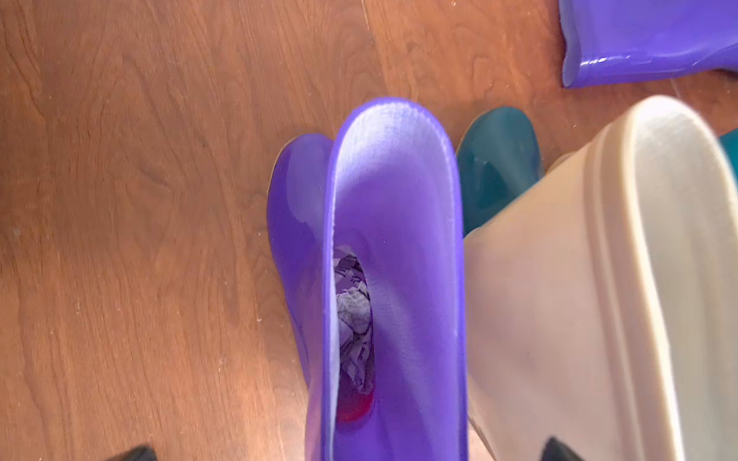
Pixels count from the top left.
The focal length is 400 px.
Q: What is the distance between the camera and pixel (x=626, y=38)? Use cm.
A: 44.4 cm
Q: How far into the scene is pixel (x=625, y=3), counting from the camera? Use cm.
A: 45.3 cm
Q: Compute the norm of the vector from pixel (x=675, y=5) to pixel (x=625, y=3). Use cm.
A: 5.3 cm
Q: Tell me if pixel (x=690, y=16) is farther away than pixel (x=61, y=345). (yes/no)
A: yes
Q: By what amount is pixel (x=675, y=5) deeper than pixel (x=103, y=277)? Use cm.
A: 11.0 cm
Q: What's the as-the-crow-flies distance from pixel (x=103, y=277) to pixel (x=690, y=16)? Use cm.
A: 64.6 cm
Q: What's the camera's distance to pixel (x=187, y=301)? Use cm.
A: 35.2 cm
